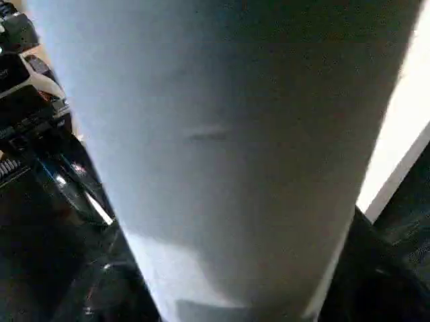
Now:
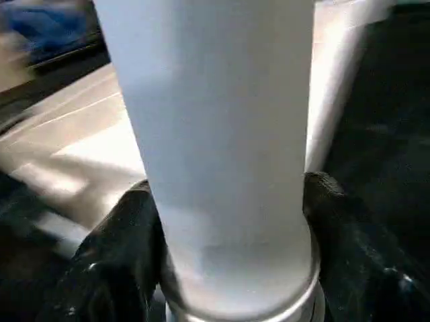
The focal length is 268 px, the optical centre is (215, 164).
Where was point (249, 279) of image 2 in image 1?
out of view
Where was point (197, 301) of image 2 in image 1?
out of view
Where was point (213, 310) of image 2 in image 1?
out of view
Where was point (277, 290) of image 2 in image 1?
out of view
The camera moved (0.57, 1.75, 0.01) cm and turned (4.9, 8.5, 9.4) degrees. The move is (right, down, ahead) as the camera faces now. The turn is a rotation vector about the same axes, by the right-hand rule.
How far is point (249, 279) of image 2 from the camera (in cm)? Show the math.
In image 1: out of view, so can't triangulate
Depth ≈ 7.1 cm
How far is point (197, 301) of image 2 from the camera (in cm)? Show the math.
In image 1: out of view, so can't triangulate
Depth ≈ 7.5 cm
